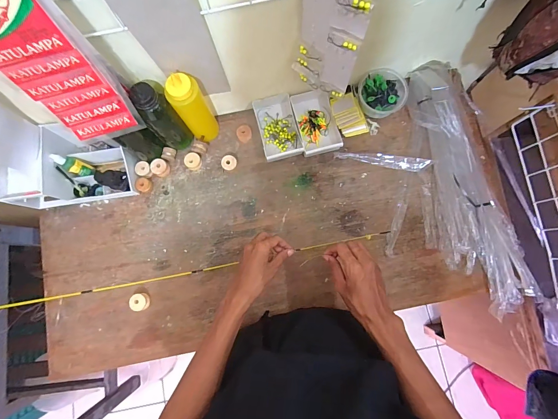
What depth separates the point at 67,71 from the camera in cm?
39.2

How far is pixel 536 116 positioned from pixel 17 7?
0.827 meters

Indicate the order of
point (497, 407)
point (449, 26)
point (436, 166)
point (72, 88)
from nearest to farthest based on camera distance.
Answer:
1. point (72, 88)
2. point (449, 26)
3. point (436, 166)
4. point (497, 407)

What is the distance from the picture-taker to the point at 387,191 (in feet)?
2.106

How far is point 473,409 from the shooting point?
3.859 feet

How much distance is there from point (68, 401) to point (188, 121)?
1.217 m

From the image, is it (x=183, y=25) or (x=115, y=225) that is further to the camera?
(x=115, y=225)

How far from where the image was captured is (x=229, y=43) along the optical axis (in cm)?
48.5

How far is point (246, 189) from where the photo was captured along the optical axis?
0.655m

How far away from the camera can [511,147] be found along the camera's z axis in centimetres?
66.2

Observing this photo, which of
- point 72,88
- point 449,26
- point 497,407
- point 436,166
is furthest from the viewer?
point 497,407

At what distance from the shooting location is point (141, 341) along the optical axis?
61.0cm

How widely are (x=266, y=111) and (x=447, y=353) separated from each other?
1209mm

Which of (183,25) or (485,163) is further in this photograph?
(485,163)

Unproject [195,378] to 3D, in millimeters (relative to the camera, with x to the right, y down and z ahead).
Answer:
(-116, 234, 414)

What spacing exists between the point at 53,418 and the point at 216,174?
4.382 ft

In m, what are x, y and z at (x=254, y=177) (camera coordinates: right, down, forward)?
(-0.053, -0.070, 0.656)

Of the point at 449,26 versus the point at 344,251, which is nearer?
the point at 344,251

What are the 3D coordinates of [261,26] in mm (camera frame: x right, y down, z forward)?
(-28, -285, 466)

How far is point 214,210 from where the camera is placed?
2.122 ft

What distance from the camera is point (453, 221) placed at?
1.952 feet

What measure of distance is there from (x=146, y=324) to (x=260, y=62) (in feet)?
1.853

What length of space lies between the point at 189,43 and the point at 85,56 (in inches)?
5.89
